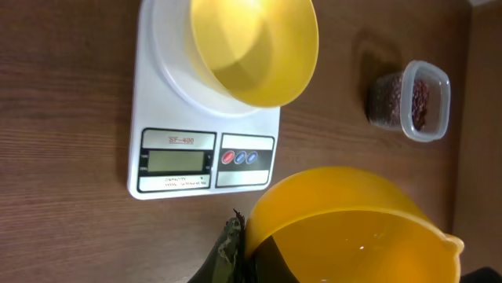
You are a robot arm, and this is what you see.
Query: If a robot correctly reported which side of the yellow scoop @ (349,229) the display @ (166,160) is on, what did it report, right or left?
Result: left
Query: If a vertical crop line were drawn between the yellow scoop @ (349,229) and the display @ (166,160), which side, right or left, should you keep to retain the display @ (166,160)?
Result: left
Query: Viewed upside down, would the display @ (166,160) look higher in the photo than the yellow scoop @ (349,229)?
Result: no
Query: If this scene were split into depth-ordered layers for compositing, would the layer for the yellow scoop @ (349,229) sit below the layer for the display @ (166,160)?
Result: no
